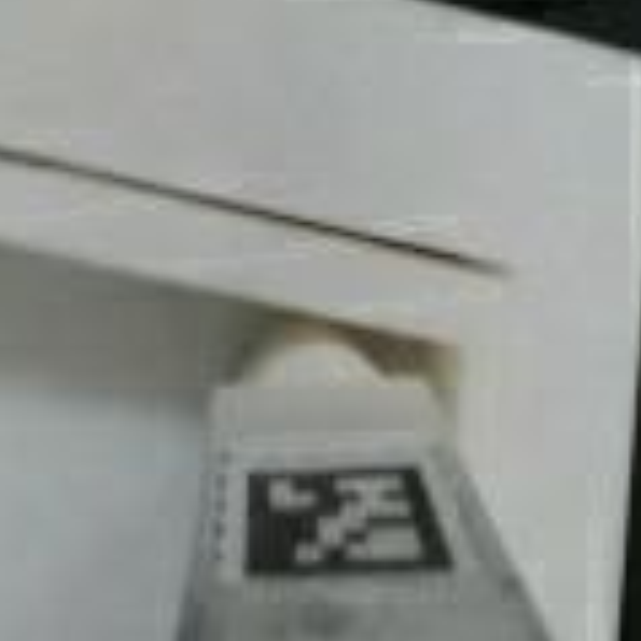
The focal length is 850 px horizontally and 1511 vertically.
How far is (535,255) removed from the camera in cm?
13.0

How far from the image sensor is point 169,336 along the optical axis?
0.146 m

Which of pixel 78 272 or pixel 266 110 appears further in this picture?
pixel 78 272

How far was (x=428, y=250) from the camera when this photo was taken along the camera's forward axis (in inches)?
5.06

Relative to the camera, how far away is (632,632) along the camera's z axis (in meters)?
0.165

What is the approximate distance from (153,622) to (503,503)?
6.1 centimetres

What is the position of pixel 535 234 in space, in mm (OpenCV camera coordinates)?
(33, -7, 130)

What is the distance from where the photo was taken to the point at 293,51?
124mm

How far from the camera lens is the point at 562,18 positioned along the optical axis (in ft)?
0.521

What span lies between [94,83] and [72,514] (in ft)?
0.153

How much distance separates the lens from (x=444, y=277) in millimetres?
128

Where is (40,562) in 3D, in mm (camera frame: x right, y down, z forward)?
(-48, 23, 146)

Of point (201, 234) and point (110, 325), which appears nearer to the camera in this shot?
point (201, 234)

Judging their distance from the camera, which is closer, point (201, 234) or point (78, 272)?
point (201, 234)

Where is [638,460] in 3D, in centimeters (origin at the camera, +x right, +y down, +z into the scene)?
(6.0, 1.5, 16.4)

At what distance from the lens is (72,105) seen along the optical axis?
12.1 cm

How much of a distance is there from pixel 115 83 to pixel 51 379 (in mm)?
38

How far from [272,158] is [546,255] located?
4.3 centimetres

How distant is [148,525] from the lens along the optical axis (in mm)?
147

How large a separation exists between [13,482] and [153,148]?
1.85 inches

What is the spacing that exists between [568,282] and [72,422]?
8.3cm
